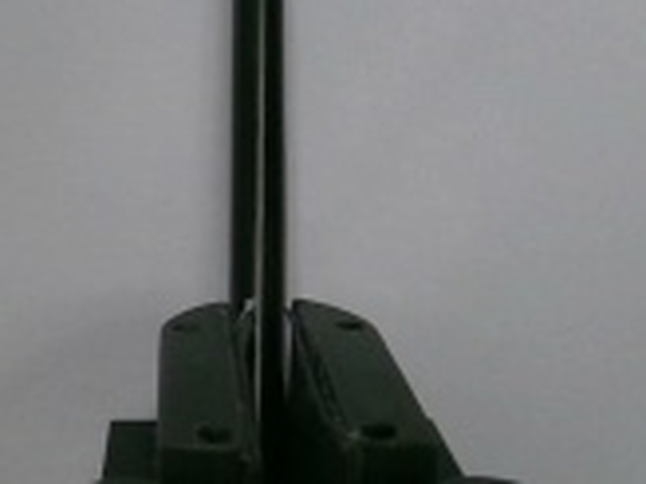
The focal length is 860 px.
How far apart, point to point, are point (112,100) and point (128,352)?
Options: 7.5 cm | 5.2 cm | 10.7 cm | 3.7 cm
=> 3.7 cm
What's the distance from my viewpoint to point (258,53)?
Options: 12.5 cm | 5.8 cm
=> 12.5 cm
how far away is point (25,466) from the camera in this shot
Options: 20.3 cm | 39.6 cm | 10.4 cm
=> 10.4 cm
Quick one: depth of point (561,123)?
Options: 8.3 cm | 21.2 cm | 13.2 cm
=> 13.2 cm
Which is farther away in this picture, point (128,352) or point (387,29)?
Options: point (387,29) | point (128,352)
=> point (387,29)
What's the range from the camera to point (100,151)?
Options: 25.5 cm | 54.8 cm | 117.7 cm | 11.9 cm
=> 11.9 cm
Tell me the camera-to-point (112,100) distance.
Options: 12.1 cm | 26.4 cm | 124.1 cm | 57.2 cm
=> 12.1 cm
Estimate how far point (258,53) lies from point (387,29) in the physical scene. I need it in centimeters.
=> 2.0 cm.
